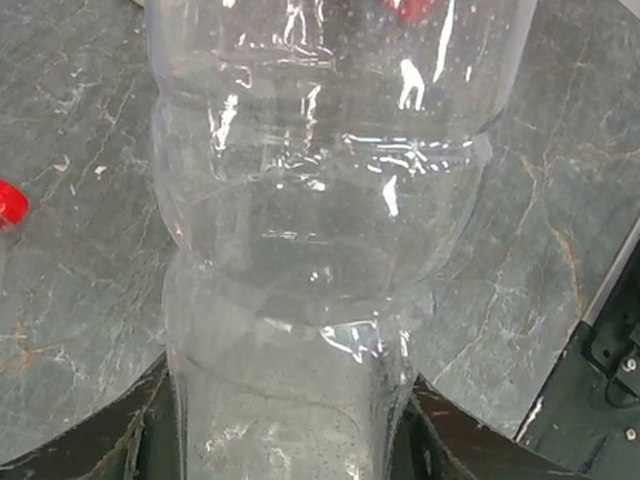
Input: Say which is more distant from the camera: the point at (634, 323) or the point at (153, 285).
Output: point at (634, 323)
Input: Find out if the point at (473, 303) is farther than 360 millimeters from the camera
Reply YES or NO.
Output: YES
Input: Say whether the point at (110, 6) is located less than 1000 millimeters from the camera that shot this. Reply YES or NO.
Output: YES
